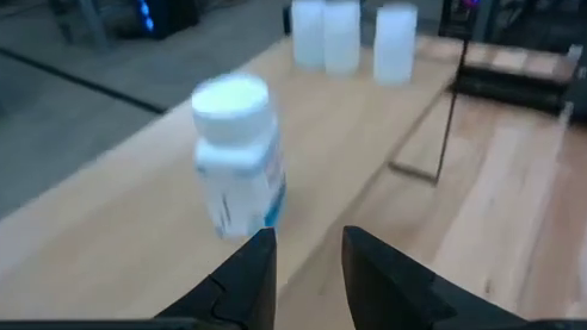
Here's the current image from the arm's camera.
Q1. Answer this for the image: pixel <421, 268> closer to the camera than pixel <494, 290>? Yes or no?
A1. yes

Q2. Need depth of pixel <161, 268> from the camera. Answer in mm.
A2. It's about 215 millimeters away.

Q3. Please report the distance between the lens and pixel <568, 61>. Answer in mm.
A3. Maybe 644 millimeters.

Q4. is pixel <96, 32> behind pixel <340, 157> depth-wise
Yes or no?
A4. yes

